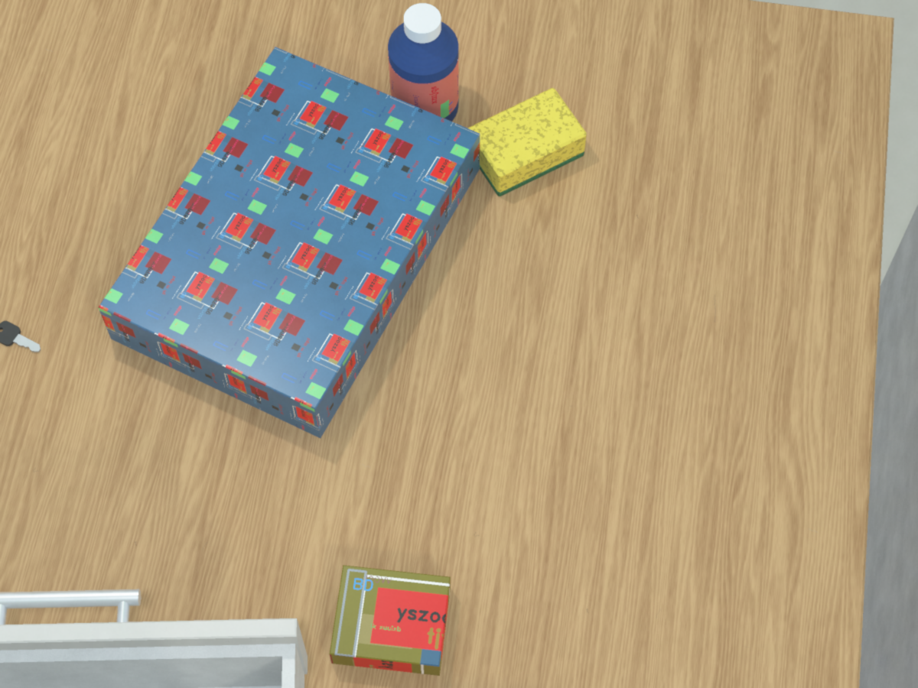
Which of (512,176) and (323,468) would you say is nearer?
(323,468)

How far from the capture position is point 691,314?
4.587ft

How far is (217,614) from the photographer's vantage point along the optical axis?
1.285m

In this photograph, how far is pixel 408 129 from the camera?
1.411m

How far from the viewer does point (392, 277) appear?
1349 mm

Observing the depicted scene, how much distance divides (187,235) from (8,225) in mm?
176

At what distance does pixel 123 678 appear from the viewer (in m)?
1.125

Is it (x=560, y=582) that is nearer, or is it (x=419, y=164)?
(x=560, y=582)

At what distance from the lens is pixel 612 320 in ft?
4.579

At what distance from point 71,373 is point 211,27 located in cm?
35.3

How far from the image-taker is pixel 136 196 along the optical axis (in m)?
1.449

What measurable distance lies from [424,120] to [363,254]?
135 mm

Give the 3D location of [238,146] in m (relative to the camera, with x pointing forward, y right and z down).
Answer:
(1.404, -0.180, -0.162)

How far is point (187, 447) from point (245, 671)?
274 millimetres

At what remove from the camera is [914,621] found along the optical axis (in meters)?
1.547

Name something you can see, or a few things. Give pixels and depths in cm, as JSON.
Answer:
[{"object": "box", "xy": [293, 240], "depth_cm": 136.4}, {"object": "bottle", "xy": [425, 62], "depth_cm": 139.6}]

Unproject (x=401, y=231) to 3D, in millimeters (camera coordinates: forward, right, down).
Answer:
(1368, -46, -90)
